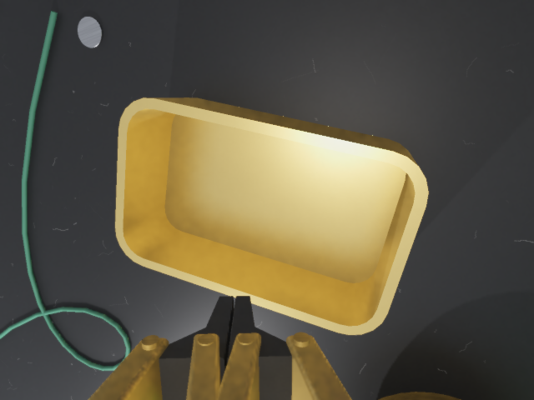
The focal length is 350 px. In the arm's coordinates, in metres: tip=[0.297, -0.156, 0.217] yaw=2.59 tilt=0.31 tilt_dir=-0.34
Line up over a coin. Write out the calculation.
Coin: at (90, 32)
Spot straight below the gripper: (306, 201)
Error right in the picture ≈ -0.175 m
Error up in the picture ≈ 0.126 m
Picture right, in the arm's axes = (cos(yaw), sin(yaw)) = (cos(2.59), sin(2.59)) = (-0.852, 0.524)
Picture up, in the arm's axes = (-sin(yaw), cos(yaw)) = (-0.524, -0.852)
Move = error right × picture right + error up × picture up = -0.175 × (-0.852, 0.524) + 0.126 × (-0.524, -0.852) = (0.083, -0.199) m
New position = tip + move = (0.297, -0.156) + (0.083, -0.199) = (0.380, -0.355) m
Length of the move = √(0.083² + (-0.199)²) = 0.216 m
Lined up before moving (within 0.02 m)? 0.216 ≥ 0.02, so no
